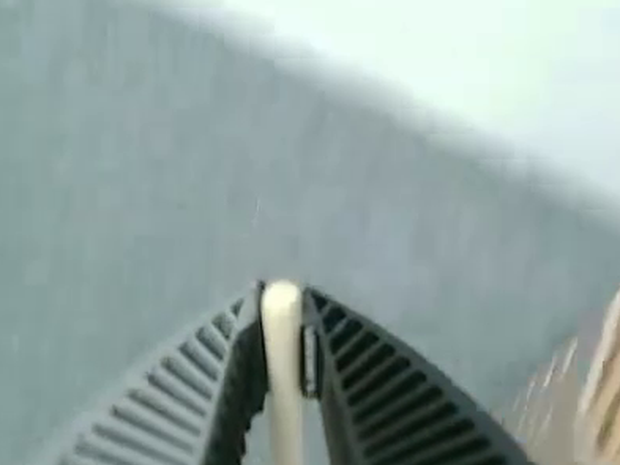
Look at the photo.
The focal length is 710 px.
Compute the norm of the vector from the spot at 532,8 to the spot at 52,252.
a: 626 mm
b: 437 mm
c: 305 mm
c

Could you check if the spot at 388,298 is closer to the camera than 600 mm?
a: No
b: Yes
b

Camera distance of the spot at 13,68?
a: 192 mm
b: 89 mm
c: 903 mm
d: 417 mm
d

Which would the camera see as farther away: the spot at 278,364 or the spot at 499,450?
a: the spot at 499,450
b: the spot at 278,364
b

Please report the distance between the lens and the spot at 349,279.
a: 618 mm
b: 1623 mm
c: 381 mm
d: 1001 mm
c

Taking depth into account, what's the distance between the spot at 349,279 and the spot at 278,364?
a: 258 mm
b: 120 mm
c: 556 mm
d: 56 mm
a

